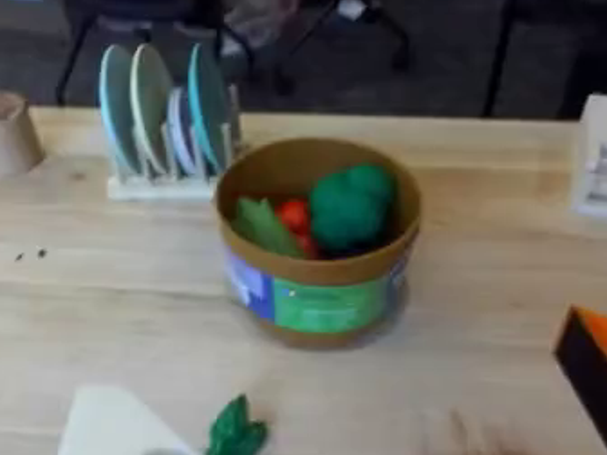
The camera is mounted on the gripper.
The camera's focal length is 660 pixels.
Input: What's the z-distance of the vegetable at <233, 437> from the camera?
Output: 402mm.
Input: Can the camera see the bucket right now?
Output: Yep.
